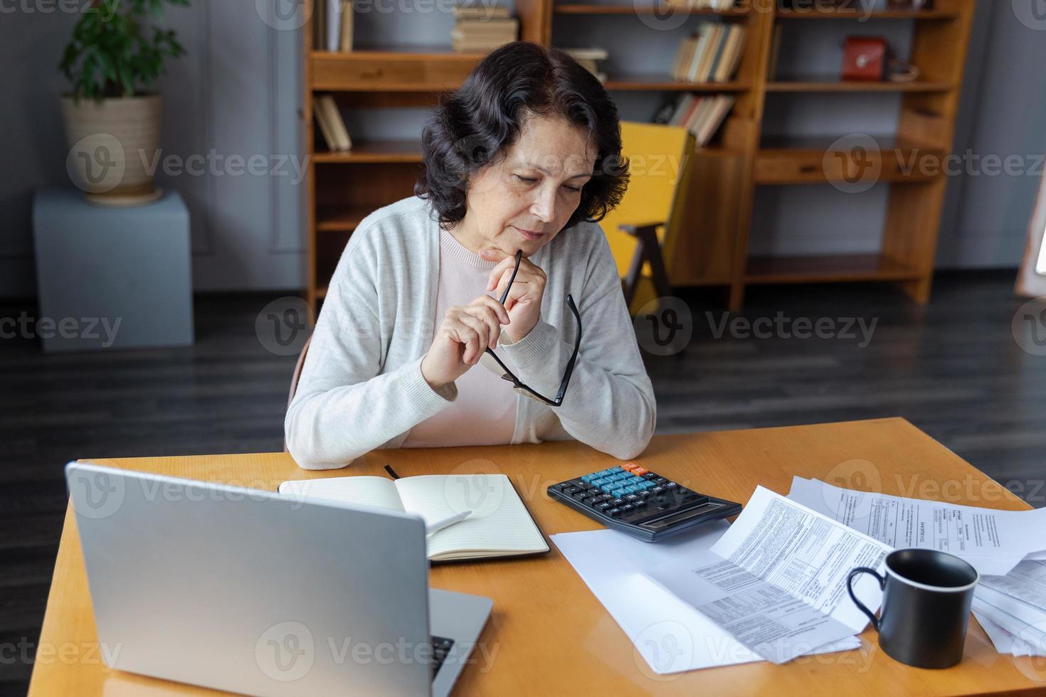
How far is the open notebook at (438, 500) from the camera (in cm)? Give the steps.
Edges: (277, 491), (515, 488)
Real span ≈ 29.7 cm
Span in pixels = √((515 − 277)² + (491 − 488)²) = 238 px
Focal length ≈ 1050 px
Depth = focal length × real span ÷ span in pixels = 1050 × 29.7 ÷ 238 = 131.0 cm
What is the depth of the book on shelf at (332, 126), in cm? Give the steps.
Edges: (319, 95), (343, 152)
Real span ≈ 23.4 cm
Span in pixels = √((343 − 319)² + (152 − 95)²) = 62 px
Depth = focal length × real span ÷ span in pixels = 1050 × 23.4 ÷ 62 = 396.3 cm
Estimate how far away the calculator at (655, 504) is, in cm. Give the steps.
Edges: (547, 491), (741, 510)
Real span ≈ 24.8 cm
Span in pixels = √((741 − 547)² + (510 − 491)²) = 195 px
Depth = focal length × real span ÷ span in pixels = 1050 × 24.8 ÷ 195 = 133.5 cm
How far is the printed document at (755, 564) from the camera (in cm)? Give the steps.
Edges: (681, 559), (856, 642)
Real span ≈ 22.0 cm
Span in pixels = √((856 − 681)² + (642 − 559)²) = 194 px
Depth = focal length × real span ÷ span in pixels = 1050 × 22.0 ÷ 194 = 119.1 cm
